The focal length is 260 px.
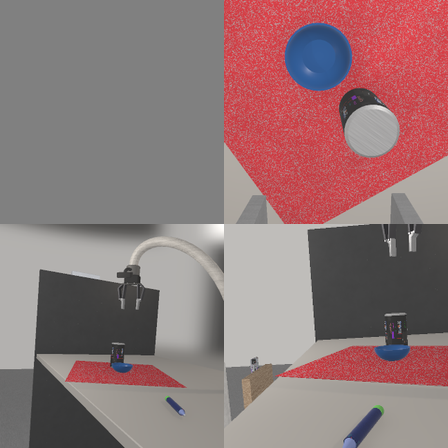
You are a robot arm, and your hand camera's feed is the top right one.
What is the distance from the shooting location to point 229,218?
0.472 m

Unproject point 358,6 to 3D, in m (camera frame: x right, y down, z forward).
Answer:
(0.034, -0.159, 0.387)

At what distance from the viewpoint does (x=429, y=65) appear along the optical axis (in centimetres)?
41.5

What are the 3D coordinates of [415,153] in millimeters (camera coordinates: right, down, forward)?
(134, 70, 454)

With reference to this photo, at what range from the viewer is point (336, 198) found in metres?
0.470

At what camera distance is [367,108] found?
30.4cm

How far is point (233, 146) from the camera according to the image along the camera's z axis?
0.436 meters

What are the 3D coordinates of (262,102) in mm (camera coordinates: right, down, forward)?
(-119, -16, 419)

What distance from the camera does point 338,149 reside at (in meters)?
0.446

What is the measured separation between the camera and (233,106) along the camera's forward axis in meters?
0.419

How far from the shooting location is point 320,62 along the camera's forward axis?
1.320 ft

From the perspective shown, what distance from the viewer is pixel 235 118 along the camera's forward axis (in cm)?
42.4
